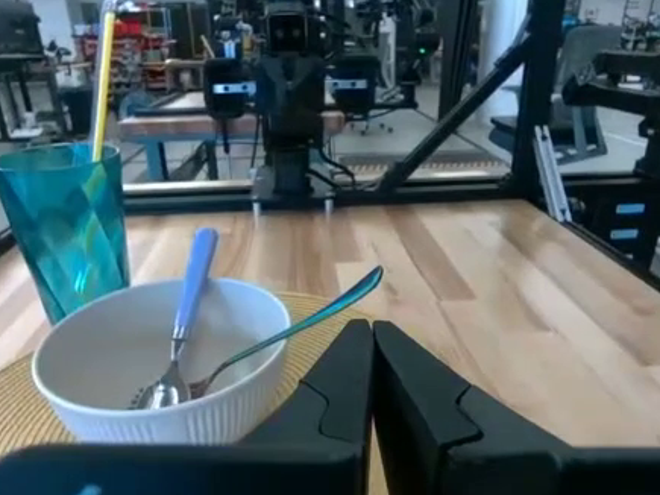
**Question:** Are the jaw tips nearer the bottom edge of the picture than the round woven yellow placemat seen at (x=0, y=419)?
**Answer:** no

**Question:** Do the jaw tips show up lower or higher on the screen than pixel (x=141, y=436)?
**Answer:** higher

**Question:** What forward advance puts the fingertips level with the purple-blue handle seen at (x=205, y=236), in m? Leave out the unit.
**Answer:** 0.266

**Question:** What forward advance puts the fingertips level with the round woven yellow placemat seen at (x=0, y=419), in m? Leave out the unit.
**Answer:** 0.182

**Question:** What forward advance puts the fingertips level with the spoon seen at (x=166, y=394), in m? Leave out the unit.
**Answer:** 0.183

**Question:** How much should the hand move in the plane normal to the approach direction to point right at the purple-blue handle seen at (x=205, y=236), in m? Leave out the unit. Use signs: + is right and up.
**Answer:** (-0.109, -0.053)

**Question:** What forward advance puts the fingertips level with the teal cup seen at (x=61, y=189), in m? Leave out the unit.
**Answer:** 0.251

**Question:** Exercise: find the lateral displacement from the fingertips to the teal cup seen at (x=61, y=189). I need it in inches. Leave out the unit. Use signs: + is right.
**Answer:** -8.1

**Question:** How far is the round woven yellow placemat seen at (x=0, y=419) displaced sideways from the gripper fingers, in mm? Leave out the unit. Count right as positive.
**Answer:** -240

